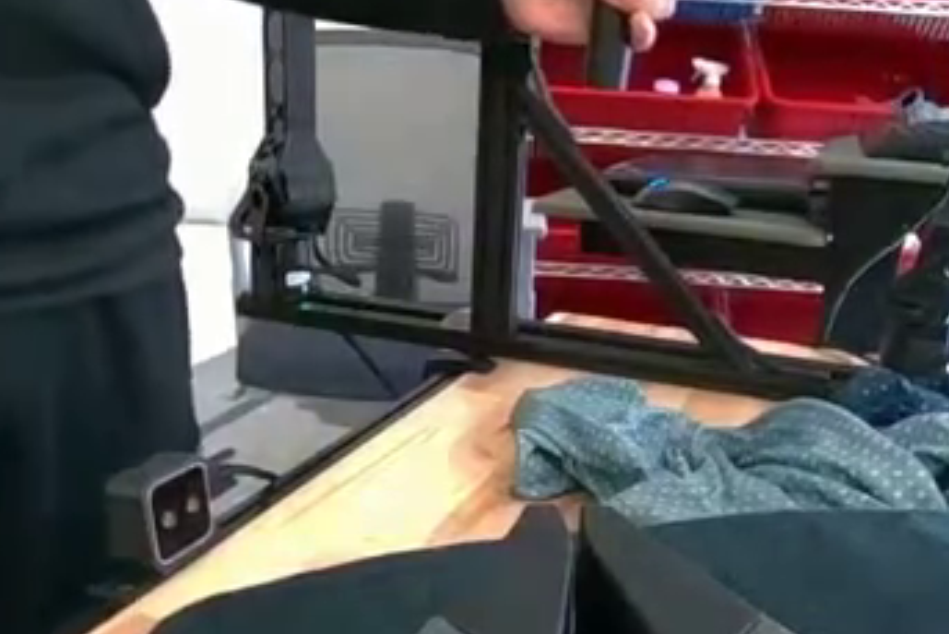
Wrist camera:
1. fingers to the cloth at 668,469 how far
In inches, please.
15.5
